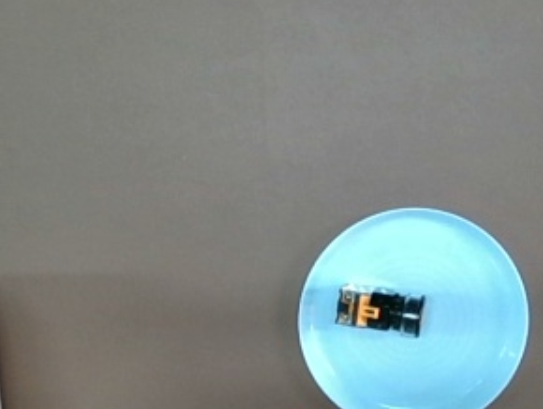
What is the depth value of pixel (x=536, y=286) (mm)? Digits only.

576

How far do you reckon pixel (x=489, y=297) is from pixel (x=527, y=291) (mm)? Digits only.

32

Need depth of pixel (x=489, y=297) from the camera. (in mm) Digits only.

577

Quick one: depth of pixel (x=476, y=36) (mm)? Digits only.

574

